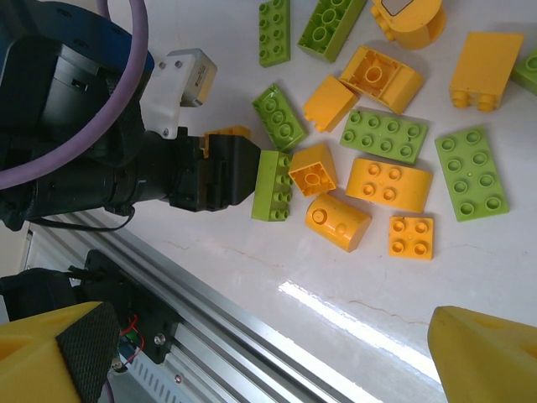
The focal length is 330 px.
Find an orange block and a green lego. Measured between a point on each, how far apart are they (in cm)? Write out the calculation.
Orange block: at (411, 232), depth ≈ 25.2 cm
Green lego: at (471, 174), depth ≈ 23.2 cm
Offset in the image plane ≈ 5.5 cm
Depth offset = 25.2 - 23.2 = 2.0 cm
Distance = √(offset in the image plane² + depth offset²) = √(5.5² + 2.0²) = 5.9 cm
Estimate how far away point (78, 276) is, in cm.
43.5
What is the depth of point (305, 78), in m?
0.316
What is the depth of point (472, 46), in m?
0.216
